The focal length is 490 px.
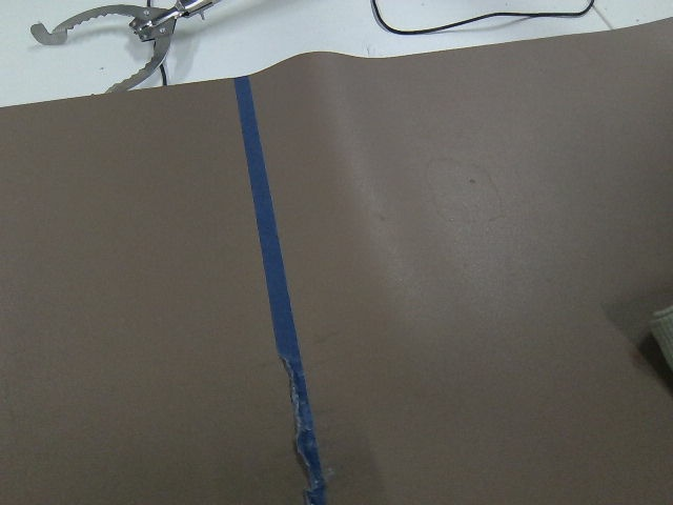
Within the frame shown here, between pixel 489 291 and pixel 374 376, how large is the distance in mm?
74

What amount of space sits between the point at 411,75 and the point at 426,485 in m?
0.253

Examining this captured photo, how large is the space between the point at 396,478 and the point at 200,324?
11.3 cm

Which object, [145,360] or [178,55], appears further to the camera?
[178,55]

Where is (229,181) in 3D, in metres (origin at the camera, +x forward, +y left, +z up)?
(0.282, 0.062, 0.043)

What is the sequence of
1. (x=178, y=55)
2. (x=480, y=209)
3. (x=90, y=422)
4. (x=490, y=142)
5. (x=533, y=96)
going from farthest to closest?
(x=178, y=55), (x=533, y=96), (x=490, y=142), (x=480, y=209), (x=90, y=422)

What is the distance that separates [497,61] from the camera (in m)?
0.341

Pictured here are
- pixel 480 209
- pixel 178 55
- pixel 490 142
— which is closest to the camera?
pixel 480 209

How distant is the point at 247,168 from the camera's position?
0.942ft

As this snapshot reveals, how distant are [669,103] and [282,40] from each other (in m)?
0.358

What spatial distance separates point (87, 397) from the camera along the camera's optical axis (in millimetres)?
218

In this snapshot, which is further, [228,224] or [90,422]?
[228,224]

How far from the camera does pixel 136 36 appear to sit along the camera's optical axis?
1.669 feet

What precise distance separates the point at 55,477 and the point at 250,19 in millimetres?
477

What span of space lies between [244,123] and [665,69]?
0.293 m

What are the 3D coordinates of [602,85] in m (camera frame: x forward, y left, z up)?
(0.330, -0.180, 0.115)

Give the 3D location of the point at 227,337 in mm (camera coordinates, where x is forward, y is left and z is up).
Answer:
(233, 52, -39)

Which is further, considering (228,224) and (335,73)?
(335,73)

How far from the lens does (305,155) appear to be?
293 mm

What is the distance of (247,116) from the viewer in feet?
1.011

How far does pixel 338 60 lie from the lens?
0.330m

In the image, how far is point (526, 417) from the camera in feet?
0.707

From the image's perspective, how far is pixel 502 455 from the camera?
0.207 metres
